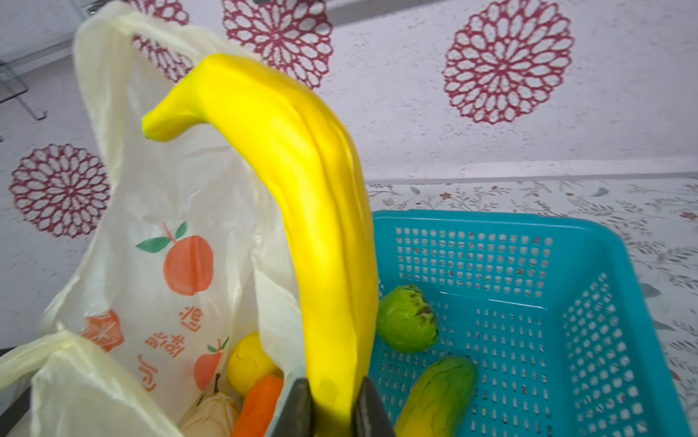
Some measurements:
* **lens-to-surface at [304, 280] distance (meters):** 0.074
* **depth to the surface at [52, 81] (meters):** 0.525
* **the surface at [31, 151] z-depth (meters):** 0.500
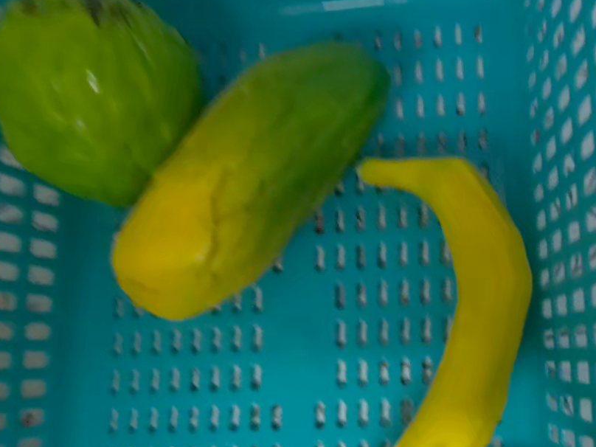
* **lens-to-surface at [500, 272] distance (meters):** 0.159
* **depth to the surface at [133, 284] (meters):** 0.194
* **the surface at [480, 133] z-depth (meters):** 0.205
